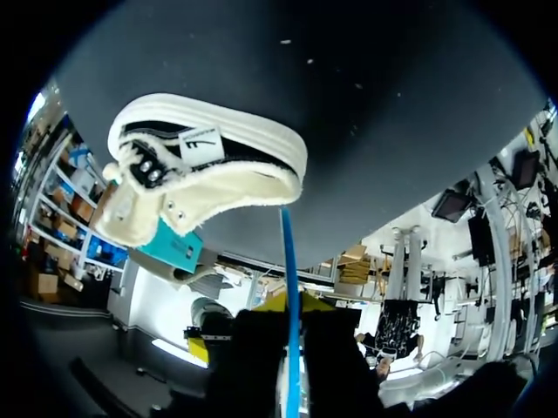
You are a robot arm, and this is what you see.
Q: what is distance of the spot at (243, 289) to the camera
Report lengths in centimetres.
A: 307.6
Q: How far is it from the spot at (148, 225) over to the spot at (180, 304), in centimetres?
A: 388.7
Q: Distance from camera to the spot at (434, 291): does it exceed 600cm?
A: No
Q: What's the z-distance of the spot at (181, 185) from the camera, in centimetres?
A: 11.3
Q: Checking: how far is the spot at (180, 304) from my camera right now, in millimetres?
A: 2978
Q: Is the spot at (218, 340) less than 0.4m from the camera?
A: Yes
